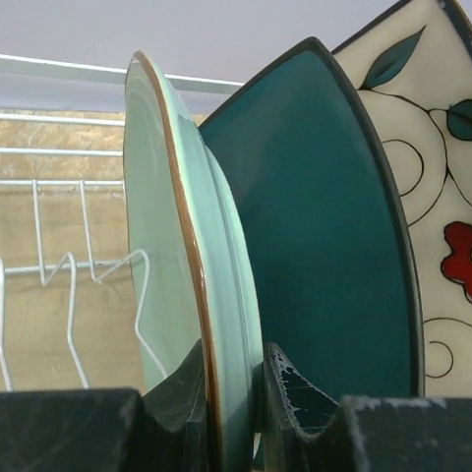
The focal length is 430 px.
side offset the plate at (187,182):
Left 12 millimetres
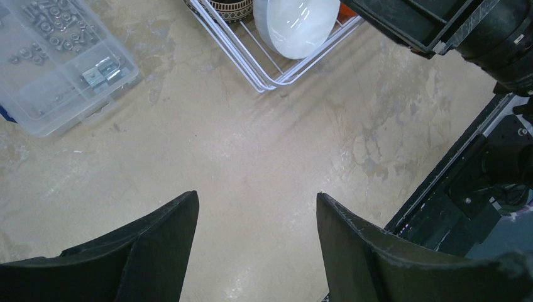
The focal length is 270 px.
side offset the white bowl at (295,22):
Right 38 millimetres
